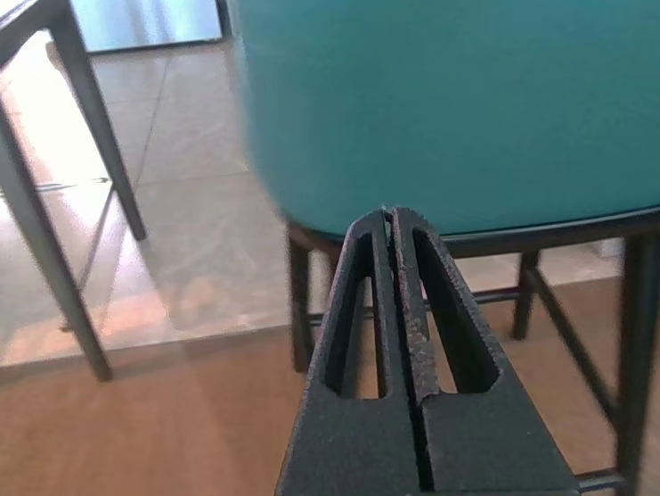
Input: Tell me whether the surface at 476,4 is closer to the camera than the surface at 375,192. Answer yes or no.
Output: yes
Input: Quick one: depth of the surface at 365,95?
Output: Depth: 315 millimeters.
Input: The surface at 167,208 or the surface at 148,384, which one's closer?
Output: Closer: the surface at 148,384
Input: hey which is further back, the surface at 460,119 or the surface at 179,101
Output: The surface at 179,101 is further.
Input: Distance from the surface at 179,101 to the surface at 148,384?
Output: The distance is about 1279 millimeters.
